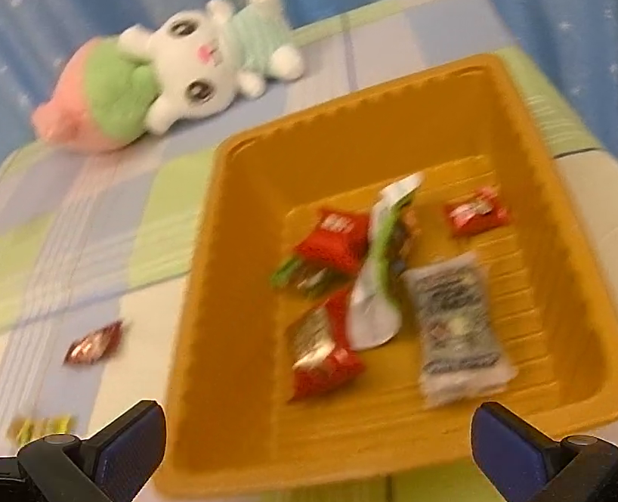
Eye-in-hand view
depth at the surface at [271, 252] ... 39.7 centimeters.
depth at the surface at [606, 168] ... 34.0 centimeters.
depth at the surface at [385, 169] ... 40.8 centimeters.
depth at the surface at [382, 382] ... 30.4 centimeters.
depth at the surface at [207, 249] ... 34.0 centimeters.
